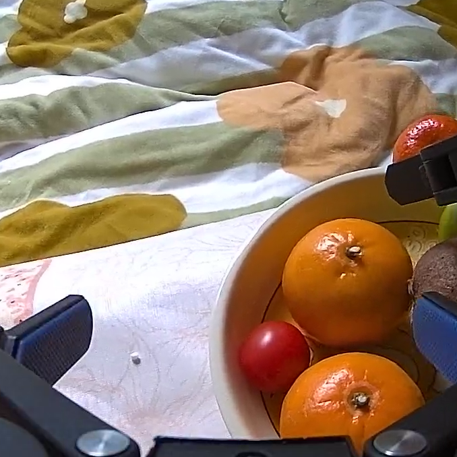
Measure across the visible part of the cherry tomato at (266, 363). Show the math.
Actual size ≈ 3.3 cm
Opposite edges: (249, 384), (298, 328)
Size in pixels = √((298 - 249)² + (384 - 328)²) = 74 px
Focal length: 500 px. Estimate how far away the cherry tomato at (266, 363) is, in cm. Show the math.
Distance = focal length · actual size / size in pixels = 500 · 3.3 / 74 = 22.3 cm
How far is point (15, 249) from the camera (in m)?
0.528
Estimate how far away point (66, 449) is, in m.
0.060
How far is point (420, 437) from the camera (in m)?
0.063
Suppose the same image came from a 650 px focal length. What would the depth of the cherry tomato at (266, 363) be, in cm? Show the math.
Distance = focal length · actual size / size in pixels = 650 · 3.3 / 74 = 29.0 cm
